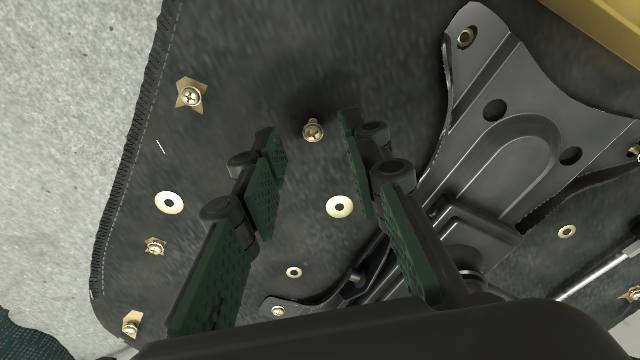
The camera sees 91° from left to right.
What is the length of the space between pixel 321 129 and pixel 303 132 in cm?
1.1

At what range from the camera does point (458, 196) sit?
0.222 metres

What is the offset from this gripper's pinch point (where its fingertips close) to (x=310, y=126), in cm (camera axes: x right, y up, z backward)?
(-0.1, 1.7, -1.9)

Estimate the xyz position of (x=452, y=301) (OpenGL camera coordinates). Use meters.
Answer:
(0.030, -0.027, -0.071)

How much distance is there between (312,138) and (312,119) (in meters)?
0.019

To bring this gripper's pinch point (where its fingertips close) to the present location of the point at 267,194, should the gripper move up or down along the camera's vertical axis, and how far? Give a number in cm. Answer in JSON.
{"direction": "down", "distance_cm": 2.1}

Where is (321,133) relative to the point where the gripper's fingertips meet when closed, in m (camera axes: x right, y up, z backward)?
(0.005, 0.013, -0.021)

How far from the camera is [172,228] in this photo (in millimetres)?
252

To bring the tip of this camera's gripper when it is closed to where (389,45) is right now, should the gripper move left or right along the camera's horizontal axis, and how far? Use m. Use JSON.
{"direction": "right", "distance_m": 0.045}

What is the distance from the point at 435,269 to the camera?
72 millimetres

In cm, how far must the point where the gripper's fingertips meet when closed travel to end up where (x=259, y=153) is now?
2.9

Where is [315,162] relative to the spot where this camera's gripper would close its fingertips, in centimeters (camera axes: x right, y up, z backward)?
(0.1, -0.3, -5.5)

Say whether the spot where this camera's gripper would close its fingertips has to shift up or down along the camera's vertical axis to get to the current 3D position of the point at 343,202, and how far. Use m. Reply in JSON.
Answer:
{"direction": "down", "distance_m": 0.032}

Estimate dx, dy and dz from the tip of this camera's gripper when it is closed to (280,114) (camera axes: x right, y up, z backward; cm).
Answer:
(-2.1, 2.8, -3.7)

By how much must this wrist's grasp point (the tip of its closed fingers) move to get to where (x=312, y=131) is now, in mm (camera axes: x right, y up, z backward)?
(0, 14, -19)

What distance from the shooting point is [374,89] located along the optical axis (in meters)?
0.199

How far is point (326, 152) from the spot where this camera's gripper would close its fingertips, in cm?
5.2

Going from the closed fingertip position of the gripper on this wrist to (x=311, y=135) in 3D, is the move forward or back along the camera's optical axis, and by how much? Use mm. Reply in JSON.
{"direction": "forward", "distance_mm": 22}

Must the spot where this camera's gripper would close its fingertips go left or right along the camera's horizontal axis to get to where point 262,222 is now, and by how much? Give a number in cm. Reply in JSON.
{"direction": "left", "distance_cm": 1.9}
